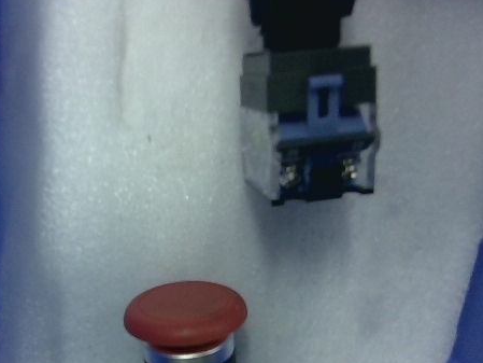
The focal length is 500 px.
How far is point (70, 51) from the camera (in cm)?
15.8
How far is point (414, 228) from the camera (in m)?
0.17
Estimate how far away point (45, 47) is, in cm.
15.7
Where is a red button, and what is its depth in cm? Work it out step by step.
Location: (183, 316)
Endpoints: (124, 316), (245, 316)
Apparent span = 245 - 124 = 121 px
Real span ≈ 3.7 cm
Depth = focal length × real span / apparent span = 500 × 3.7 / 121 = 15.3 cm
